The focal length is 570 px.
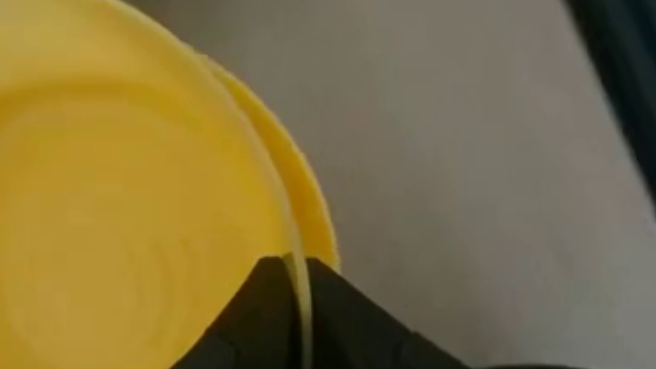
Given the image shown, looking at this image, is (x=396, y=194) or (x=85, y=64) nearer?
(x=85, y=64)

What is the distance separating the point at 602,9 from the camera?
0.664ft

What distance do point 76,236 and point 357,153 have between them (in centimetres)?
9.6

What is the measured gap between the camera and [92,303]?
0.414 feet

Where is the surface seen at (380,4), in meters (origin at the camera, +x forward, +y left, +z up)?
(0.191, -0.016, 0.058)

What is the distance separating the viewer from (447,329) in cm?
19.3

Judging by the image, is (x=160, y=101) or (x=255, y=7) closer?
(x=160, y=101)

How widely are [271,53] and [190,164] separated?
0.073 m

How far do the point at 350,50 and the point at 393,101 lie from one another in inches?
0.84

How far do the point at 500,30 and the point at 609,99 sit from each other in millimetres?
42

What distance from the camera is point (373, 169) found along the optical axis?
0.190 meters

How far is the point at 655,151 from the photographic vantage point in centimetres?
20.5

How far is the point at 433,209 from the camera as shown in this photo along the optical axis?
0.193 meters

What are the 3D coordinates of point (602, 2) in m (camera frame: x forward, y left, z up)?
(0.202, -0.087, 0.059)

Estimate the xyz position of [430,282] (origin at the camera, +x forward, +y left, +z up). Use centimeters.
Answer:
(19.3, -3.2, -3.2)

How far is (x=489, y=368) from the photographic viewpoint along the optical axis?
194 mm

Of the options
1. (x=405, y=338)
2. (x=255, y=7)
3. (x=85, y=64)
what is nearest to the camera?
(x=405, y=338)

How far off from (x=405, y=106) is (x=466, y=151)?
25 millimetres

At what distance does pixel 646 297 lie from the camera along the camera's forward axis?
0.203 metres

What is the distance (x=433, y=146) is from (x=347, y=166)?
29 mm

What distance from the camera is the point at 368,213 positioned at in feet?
0.624

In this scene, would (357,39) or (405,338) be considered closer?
(405,338)

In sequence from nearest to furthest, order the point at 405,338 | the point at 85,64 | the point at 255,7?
the point at 405,338
the point at 85,64
the point at 255,7
